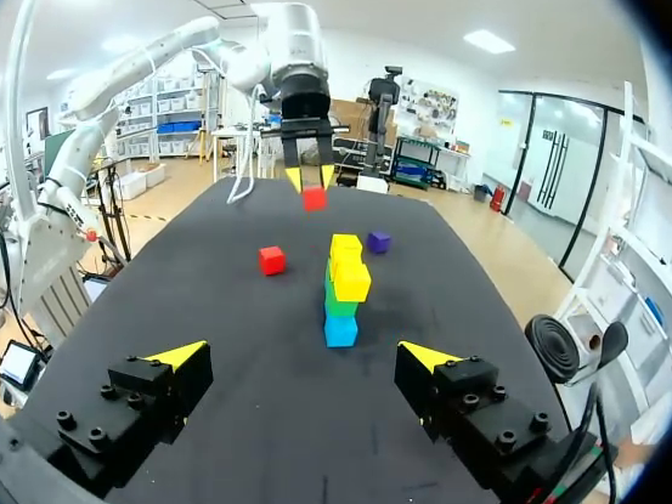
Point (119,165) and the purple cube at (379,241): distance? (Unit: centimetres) 486.7 cm
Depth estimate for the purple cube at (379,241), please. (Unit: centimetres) 46.9 cm
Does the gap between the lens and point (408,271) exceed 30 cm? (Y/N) Y
